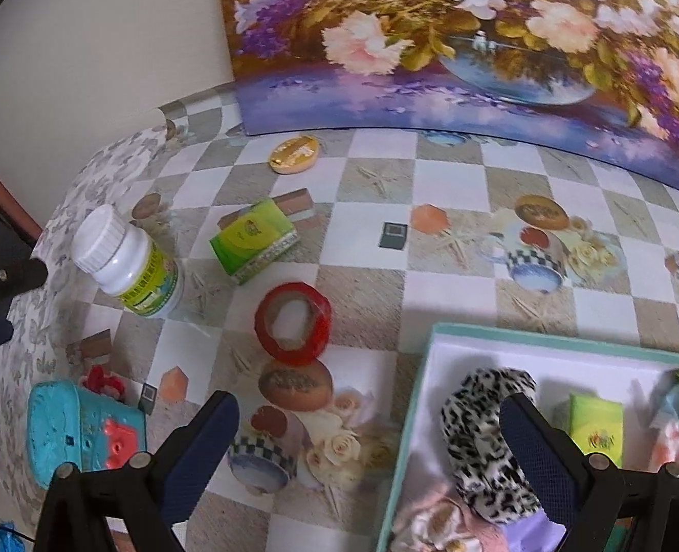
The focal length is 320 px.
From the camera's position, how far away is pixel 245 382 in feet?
0.670

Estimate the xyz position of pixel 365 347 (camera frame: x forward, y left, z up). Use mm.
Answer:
(202, -17, -47)

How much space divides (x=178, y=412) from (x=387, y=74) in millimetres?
354

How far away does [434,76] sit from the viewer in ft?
0.842

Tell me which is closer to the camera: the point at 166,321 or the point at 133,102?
the point at 166,321

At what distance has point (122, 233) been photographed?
7.20 inches

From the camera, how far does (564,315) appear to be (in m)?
0.183

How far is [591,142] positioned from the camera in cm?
23.9

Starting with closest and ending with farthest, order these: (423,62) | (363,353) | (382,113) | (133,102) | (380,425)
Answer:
(380,425) → (363,353) → (423,62) → (382,113) → (133,102)

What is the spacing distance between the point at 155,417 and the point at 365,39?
0.385 metres

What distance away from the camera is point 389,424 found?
0.174 meters

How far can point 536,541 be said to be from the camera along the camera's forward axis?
103 mm

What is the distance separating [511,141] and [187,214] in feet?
1.153

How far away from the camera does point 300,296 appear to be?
218 millimetres

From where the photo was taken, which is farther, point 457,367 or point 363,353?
point 363,353

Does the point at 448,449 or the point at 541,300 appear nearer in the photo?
the point at 448,449

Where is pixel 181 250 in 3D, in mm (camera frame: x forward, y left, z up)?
(280, 155, 27)

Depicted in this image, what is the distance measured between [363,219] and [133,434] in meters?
0.251

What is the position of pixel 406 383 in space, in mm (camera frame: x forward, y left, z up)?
(185, -41, -67)

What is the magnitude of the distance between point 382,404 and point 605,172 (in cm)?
33.3

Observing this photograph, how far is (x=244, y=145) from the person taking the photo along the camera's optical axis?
34.6 centimetres

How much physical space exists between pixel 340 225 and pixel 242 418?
0.165 meters

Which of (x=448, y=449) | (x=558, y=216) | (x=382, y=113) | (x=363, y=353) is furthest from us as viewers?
(x=382, y=113)
